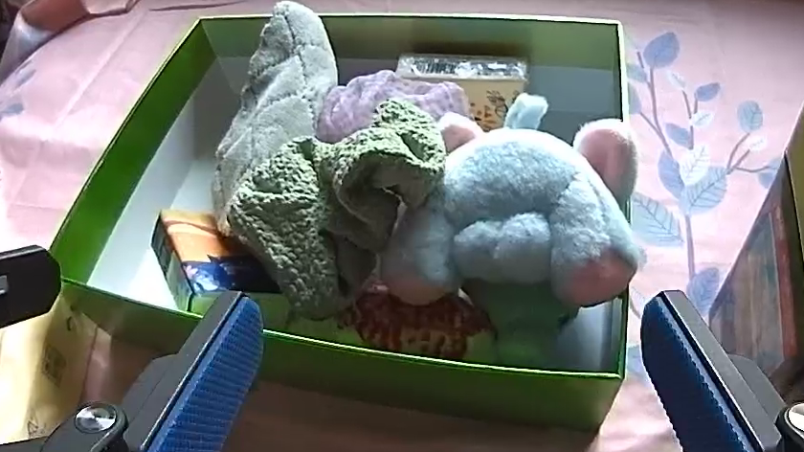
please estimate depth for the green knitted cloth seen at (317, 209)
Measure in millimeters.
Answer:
About 227 millimeters from the camera.
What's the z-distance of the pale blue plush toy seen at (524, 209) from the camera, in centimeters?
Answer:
21.0 centimeters from the camera.
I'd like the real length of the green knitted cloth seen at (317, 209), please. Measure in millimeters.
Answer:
About 92 millimeters.
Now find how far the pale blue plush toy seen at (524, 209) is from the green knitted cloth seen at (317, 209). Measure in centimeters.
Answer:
About 8.1 centimeters.
